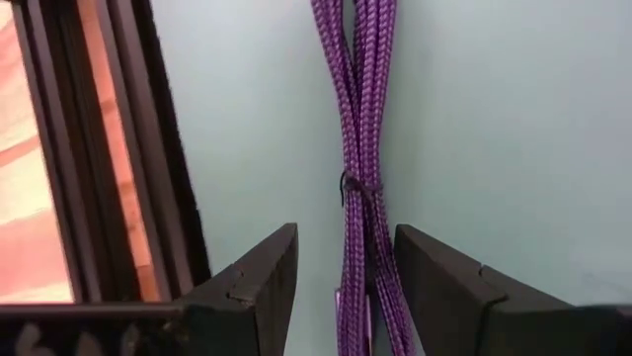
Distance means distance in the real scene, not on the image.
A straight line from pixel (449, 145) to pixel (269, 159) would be 6.6 centimeters long.
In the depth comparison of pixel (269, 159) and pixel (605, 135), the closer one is pixel (605, 135).
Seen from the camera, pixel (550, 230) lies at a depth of 9.8 centimeters.
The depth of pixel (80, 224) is 15.0 centimeters.
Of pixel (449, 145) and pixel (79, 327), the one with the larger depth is pixel (449, 145).
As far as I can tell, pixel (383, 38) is 9.7 centimeters from the camera.
